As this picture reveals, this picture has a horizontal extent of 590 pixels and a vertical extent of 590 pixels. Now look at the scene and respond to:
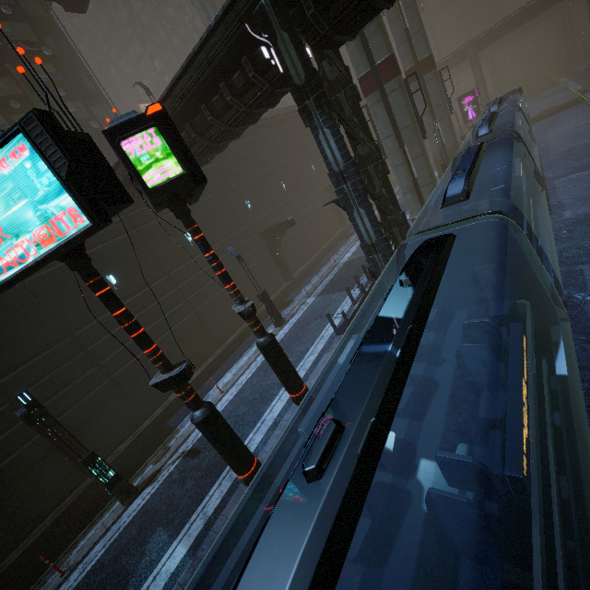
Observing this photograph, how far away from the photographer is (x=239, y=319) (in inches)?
870

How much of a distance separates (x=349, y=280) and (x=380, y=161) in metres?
8.38

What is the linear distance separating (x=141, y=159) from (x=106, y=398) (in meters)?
14.3

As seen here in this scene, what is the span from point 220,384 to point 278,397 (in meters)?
4.79

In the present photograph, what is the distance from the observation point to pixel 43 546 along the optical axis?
11375mm

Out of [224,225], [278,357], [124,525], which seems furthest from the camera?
[224,225]

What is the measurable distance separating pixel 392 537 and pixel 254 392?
10495 mm

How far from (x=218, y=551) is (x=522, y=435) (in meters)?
8.56

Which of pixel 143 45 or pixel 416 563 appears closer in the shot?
pixel 416 563

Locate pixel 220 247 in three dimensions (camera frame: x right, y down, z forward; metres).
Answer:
(-5.44, -3.48, 21.62)

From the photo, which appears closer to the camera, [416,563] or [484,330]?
[416,563]

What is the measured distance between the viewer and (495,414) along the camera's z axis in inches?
142

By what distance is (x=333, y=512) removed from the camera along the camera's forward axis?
6.53 feet

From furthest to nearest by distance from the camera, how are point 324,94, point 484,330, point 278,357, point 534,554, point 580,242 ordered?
point 580,242 > point 324,94 > point 278,357 > point 484,330 > point 534,554

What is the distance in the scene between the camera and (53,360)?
545 inches

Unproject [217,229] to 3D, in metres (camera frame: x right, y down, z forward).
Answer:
(-5.78, -4.89, 21.89)

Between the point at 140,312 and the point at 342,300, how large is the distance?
11.7 m

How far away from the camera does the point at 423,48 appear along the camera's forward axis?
74.8 feet

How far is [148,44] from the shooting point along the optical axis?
5631 cm

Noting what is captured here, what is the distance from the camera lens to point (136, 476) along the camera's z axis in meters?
12.3

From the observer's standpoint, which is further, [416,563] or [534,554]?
[416,563]

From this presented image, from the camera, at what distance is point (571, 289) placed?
10.9 metres

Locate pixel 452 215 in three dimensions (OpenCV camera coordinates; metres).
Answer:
(4.74, -2.40, 8.89)
